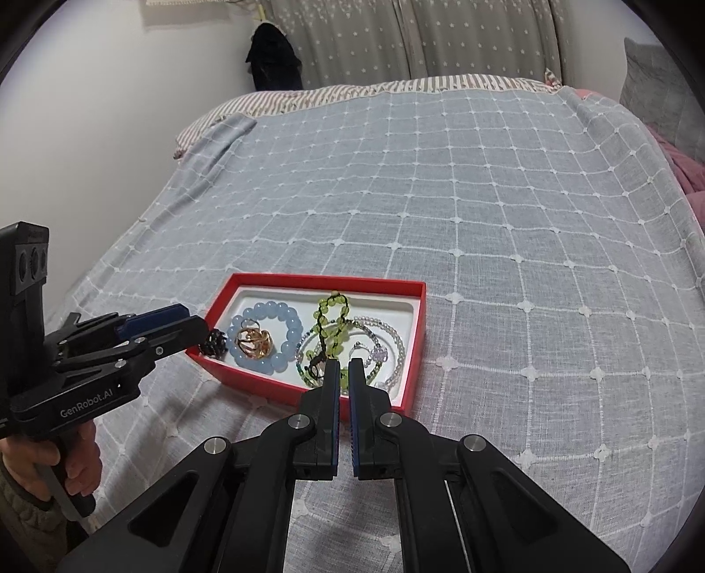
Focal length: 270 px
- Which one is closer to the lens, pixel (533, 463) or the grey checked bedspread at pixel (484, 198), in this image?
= pixel (533, 463)
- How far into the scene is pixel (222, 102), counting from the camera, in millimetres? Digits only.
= 1672
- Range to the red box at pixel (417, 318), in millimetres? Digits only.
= 185
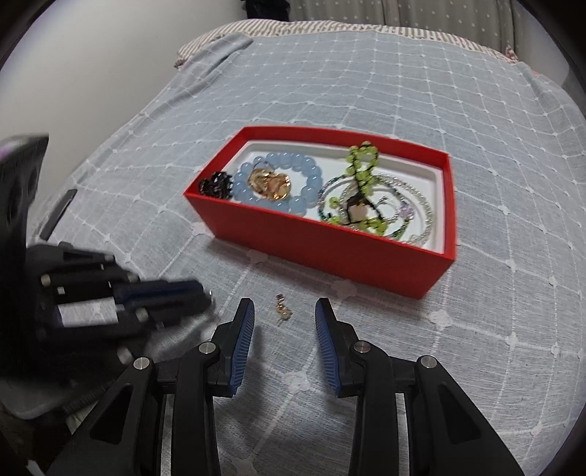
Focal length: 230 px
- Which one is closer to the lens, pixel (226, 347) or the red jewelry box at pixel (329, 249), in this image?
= pixel (226, 347)
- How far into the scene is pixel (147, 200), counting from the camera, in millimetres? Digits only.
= 255
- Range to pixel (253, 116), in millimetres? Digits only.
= 337
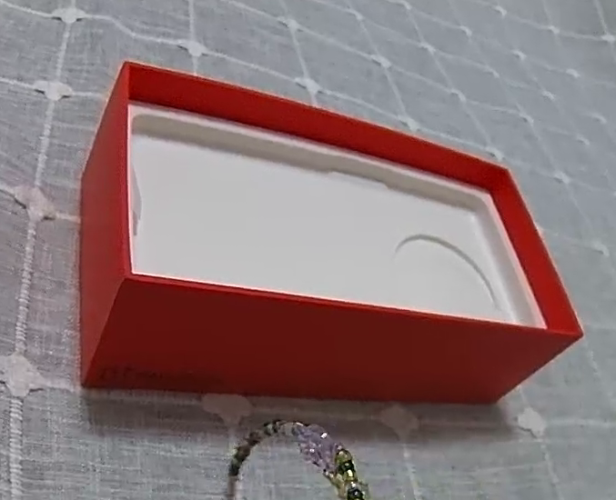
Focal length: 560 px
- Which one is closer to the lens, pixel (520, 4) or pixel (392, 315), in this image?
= pixel (392, 315)
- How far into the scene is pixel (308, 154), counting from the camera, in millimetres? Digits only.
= 260
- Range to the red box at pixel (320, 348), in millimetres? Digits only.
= 214
